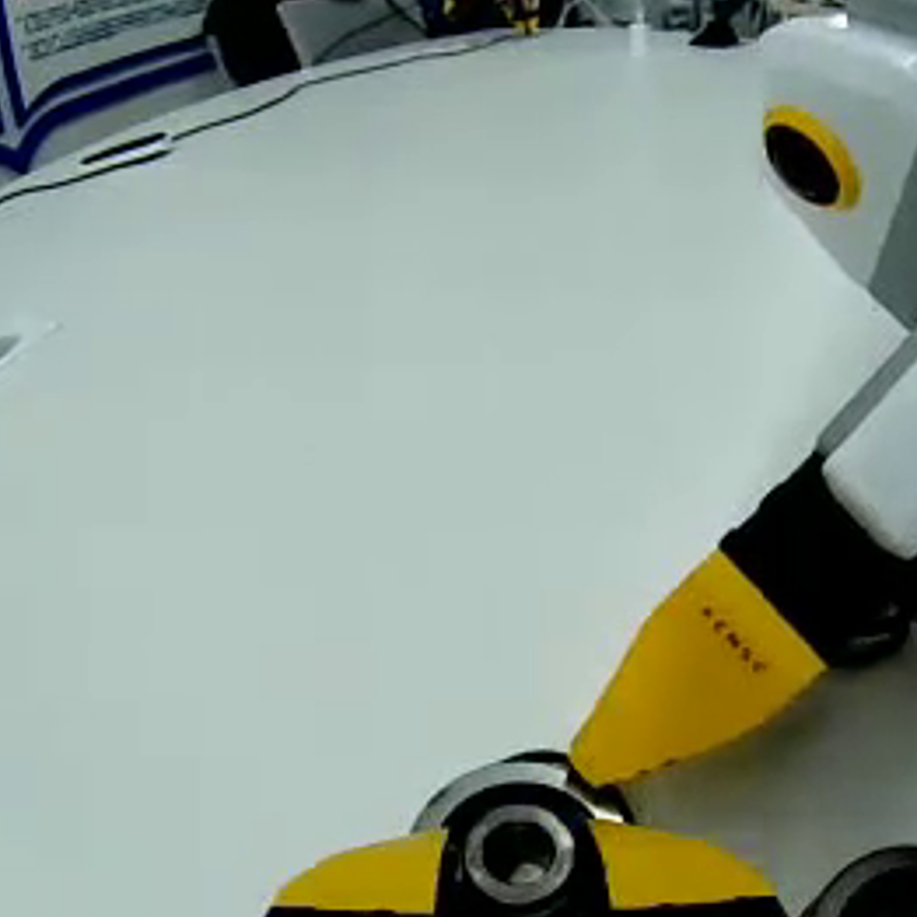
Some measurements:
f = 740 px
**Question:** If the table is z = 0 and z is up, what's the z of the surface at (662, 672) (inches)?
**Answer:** About 1.8 in

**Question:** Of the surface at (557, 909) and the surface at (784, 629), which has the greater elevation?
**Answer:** The surface at (784, 629)

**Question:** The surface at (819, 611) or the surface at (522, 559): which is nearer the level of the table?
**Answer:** The surface at (522, 559)

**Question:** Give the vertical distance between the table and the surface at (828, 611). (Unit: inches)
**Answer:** About 2.3 in

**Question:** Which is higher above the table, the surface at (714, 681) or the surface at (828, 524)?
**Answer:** The surface at (828, 524)

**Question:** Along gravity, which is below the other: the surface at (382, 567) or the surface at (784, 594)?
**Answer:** The surface at (382, 567)

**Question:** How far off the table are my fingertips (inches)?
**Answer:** About 1.1 in

